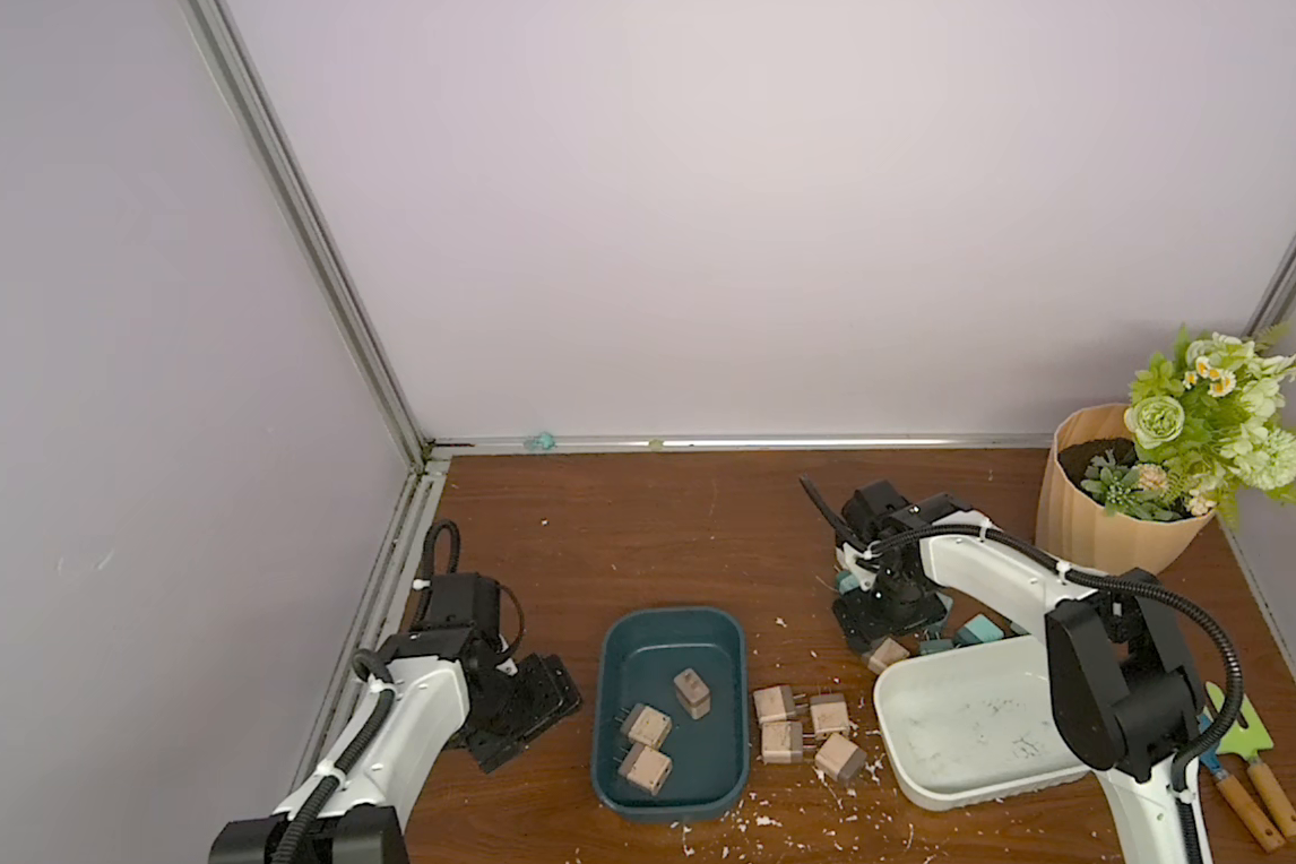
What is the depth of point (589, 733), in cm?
87.8
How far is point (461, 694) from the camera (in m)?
0.62
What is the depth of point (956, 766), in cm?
91.2
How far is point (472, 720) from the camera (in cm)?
63.5
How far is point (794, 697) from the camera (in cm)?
94.2
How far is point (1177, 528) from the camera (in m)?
0.93
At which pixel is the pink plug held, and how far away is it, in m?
(646, 723), 0.916 m
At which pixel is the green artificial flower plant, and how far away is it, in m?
(1202, 421), 0.871 m
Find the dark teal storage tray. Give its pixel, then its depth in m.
(644, 651), 0.995 m
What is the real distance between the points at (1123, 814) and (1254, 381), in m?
0.48
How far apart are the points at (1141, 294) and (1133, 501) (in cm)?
31.0
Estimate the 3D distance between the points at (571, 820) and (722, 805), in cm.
17.7
